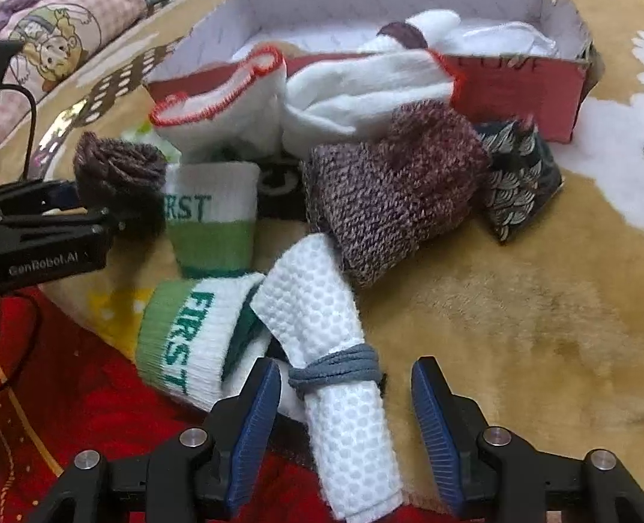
The point at (x=257, y=268) is at a depth of 17.0 centimetres.
In camera coordinates, the point at (x=192, y=119) has a depth of 12.5 centimetres.
In camera coordinates, the point at (x=370, y=384) has a depth of 11.5 centimetres.
